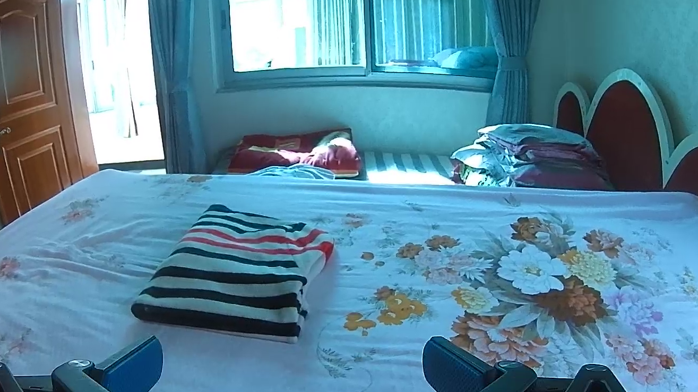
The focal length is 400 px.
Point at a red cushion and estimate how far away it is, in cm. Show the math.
Pixel: (331, 151)
Edges: (234, 153), (357, 153)
Span in pixels = 357 − 234 = 123 px
True span ≈ 59.5 cm
Depth = focal length × true span / span in pixels = 400 × 59.5 / 123 = 193.5 cm
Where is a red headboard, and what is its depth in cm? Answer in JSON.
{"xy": [626, 122], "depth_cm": 119.3}
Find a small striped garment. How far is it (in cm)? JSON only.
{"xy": [240, 273], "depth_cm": 51.8}
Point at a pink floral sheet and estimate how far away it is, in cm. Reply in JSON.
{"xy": [552, 280], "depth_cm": 53.0}
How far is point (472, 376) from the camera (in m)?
0.097
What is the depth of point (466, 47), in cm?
199.5
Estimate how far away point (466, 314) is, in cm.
48.4
